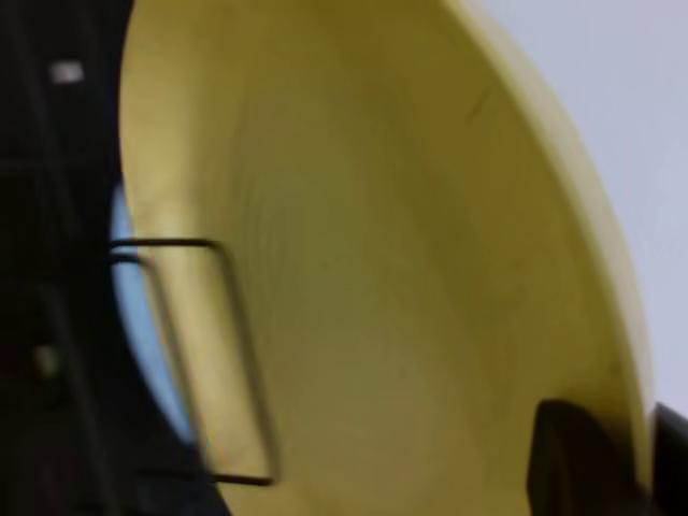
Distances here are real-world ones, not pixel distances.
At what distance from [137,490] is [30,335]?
0.292ft

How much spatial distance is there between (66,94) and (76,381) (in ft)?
0.410

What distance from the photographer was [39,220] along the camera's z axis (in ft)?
0.896

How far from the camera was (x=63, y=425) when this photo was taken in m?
0.277

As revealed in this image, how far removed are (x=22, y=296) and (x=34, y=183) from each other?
0.047 meters

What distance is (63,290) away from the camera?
0.279m

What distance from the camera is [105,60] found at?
305 mm

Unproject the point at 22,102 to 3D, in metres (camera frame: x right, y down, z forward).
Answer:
(-0.128, -0.072, 0.272)

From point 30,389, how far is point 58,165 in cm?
9.5

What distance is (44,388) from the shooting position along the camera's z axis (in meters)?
0.271

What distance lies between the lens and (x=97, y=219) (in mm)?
293

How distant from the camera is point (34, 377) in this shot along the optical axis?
268 mm

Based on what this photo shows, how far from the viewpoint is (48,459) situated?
0.271 m

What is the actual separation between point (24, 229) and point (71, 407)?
7.7cm

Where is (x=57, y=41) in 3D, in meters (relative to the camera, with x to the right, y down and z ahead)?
(-0.120, -0.102, 0.287)

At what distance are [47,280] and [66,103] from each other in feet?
0.257

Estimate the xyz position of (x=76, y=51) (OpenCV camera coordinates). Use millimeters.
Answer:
(-114, -101, 294)

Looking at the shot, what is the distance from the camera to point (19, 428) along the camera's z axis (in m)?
0.262
